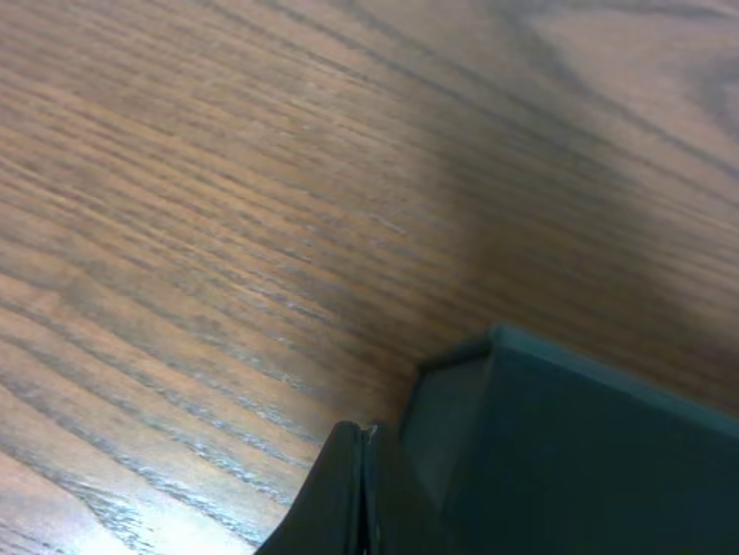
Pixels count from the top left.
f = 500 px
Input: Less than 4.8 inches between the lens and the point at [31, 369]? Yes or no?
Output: no
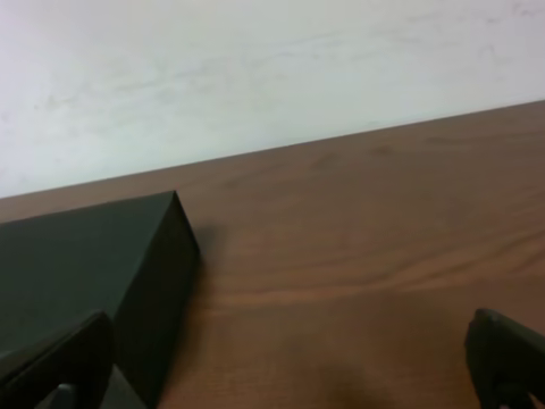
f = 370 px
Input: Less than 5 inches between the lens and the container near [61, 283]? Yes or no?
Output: no
